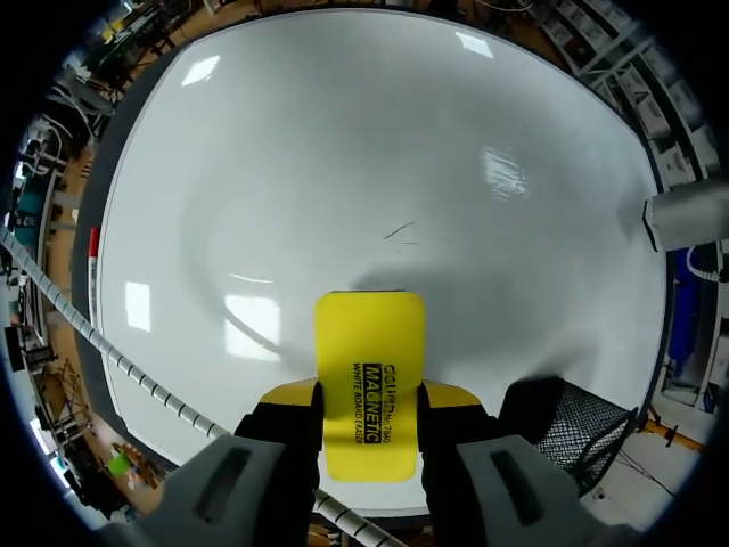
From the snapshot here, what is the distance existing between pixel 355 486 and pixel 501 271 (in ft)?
0.713

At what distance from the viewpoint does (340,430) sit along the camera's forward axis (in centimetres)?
9.9

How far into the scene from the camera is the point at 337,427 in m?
0.099

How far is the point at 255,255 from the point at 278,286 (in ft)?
0.091

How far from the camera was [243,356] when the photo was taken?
152 mm

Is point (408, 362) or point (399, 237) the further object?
point (399, 237)

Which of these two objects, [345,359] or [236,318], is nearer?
[345,359]

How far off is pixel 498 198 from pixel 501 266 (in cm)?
5.2

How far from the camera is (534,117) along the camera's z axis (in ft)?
0.528

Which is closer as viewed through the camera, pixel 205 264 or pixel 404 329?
pixel 404 329

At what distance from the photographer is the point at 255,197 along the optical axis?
153 millimetres

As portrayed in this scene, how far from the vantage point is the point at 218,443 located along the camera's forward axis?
0.163 ft

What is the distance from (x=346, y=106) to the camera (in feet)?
0.509

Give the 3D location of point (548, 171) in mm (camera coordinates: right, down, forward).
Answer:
(165, -100, 161)

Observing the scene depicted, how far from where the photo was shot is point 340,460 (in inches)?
3.84

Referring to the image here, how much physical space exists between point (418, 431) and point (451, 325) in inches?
3.20

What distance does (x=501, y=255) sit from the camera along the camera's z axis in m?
0.158

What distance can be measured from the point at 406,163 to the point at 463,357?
0.473 ft

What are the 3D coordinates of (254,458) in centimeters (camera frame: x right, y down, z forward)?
(-3.3, 5.1, 4.8)

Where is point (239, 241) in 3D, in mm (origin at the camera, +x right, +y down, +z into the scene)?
(-93, -27, 152)

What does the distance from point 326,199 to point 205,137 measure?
141mm
